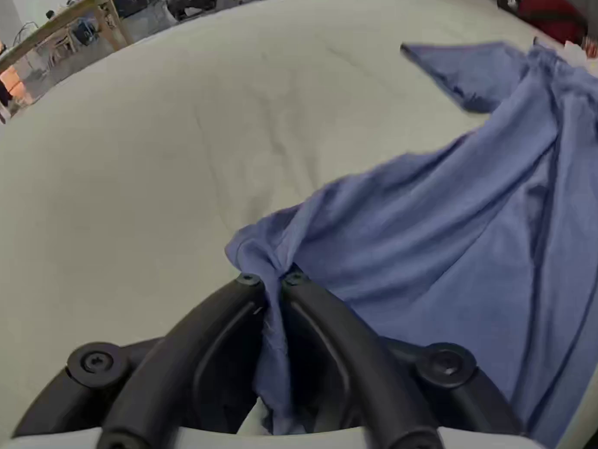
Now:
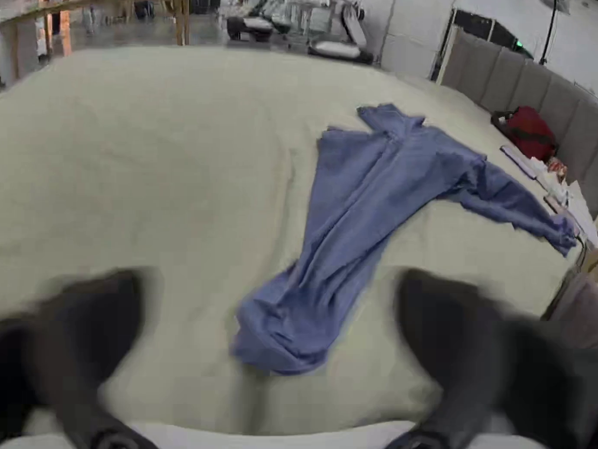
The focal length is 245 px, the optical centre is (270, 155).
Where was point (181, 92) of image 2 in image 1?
[84, 138]
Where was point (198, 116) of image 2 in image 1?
[97, 180]
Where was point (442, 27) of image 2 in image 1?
out of view
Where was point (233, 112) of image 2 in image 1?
[145, 144]
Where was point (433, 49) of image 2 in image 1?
out of view
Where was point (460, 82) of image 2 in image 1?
out of view
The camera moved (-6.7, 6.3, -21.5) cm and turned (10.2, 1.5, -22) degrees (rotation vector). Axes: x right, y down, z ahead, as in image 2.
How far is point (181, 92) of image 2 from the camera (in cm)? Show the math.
Match in image 1: (84, 138)
Lens distortion: too large to triangulate
Depth by eye ≈ 51.9 cm
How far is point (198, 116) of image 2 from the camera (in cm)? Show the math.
Match in image 1: (97, 180)
Lens distortion: too large to triangulate
Depth by eye ≈ 43.3 cm
